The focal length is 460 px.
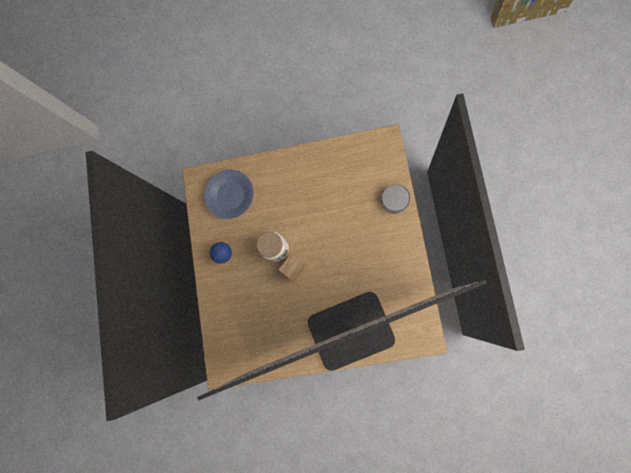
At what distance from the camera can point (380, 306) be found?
4.308 feet

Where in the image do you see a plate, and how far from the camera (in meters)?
[229, 194], 1.432 meters

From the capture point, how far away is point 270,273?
4.525 feet

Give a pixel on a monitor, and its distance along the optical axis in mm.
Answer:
(345, 322), 1319 mm

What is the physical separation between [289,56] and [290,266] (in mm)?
1297

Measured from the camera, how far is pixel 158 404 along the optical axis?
2002 mm

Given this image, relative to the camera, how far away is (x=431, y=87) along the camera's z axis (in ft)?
6.796

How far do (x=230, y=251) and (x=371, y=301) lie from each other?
44.4 centimetres

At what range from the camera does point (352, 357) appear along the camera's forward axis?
1.300 m

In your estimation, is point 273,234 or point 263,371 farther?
point 273,234

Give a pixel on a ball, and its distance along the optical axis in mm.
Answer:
(220, 252), 1342 mm

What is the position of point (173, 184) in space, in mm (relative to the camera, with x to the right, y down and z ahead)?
(-670, -244, 2158)

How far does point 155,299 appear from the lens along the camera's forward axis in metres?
1.470

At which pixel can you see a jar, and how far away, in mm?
(272,246), 1295 mm

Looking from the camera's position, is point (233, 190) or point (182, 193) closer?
point (233, 190)

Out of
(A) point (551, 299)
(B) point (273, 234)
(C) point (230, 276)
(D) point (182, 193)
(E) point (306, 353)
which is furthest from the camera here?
(D) point (182, 193)

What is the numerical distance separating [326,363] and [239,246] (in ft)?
1.436

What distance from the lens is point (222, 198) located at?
1433mm

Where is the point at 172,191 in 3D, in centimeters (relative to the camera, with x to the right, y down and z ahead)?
(-67.6, -21.4, 215.4)

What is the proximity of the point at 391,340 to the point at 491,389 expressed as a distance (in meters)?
0.805

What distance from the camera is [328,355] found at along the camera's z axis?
1310 millimetres
